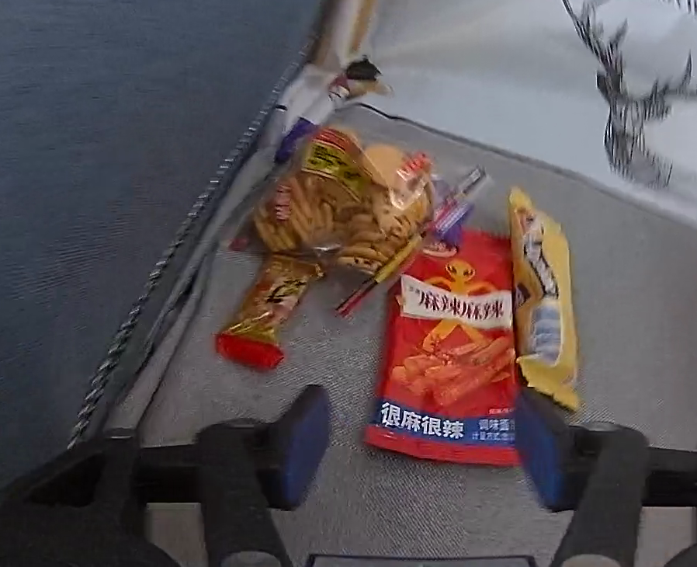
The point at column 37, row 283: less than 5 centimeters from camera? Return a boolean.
false
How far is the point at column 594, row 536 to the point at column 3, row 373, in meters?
0.117 meters
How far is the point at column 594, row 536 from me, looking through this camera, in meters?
0.064 meters
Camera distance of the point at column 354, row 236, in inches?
9.8 inches
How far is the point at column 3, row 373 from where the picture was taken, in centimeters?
11.0 centimeters
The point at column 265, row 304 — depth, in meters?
0.235 meters
